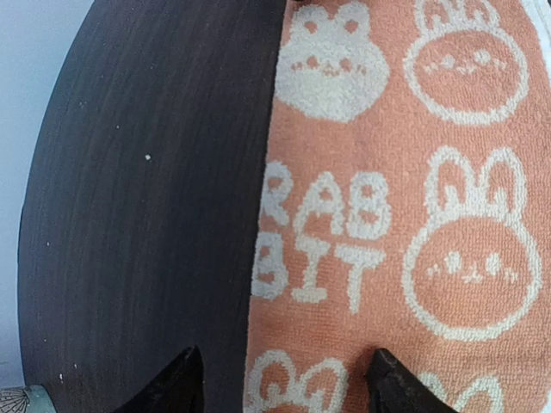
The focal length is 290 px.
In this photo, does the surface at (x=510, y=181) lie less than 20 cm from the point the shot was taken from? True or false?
true
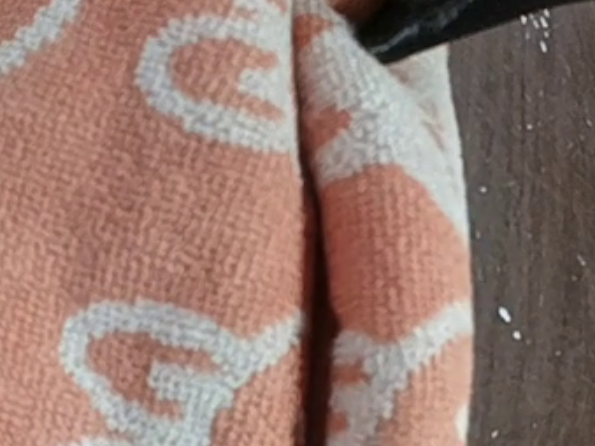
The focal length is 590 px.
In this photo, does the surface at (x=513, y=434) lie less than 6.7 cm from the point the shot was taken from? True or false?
false
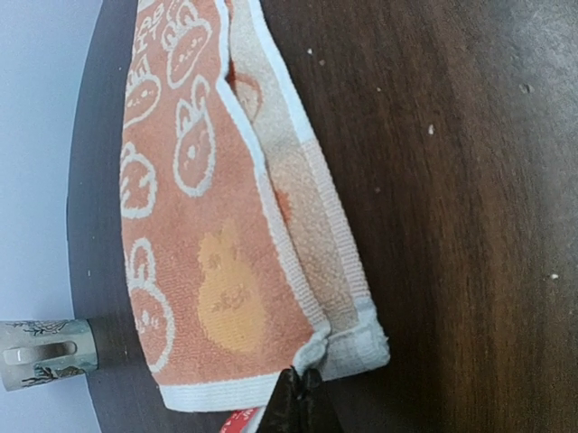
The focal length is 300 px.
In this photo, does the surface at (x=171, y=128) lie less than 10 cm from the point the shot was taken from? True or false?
false
